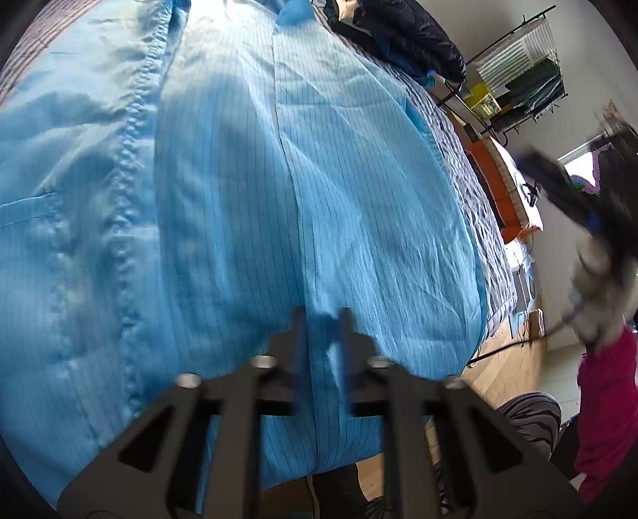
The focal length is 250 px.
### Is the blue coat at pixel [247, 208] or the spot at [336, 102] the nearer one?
The blue coat at pixel [247, 208].

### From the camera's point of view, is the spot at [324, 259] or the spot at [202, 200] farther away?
The spot at [324, 259].

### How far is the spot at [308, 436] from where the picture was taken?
10.8 cm.

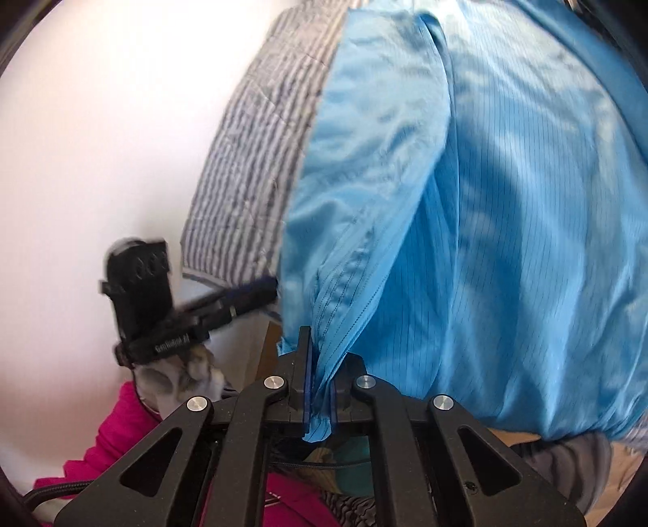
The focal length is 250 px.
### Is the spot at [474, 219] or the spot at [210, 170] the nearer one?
The spot at [474, 219].

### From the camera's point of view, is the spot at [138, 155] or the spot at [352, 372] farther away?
The spot at [138, 155].

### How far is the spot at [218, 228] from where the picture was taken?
39.7 cm.

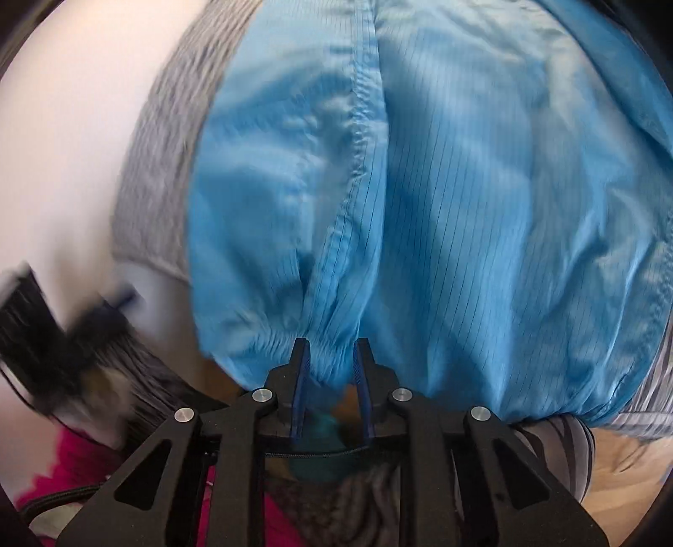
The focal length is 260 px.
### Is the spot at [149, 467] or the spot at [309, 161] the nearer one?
The spot at [149, 467].

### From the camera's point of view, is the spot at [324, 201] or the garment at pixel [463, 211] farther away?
The spot at [324, 201].

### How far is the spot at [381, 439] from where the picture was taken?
6.7 cm.

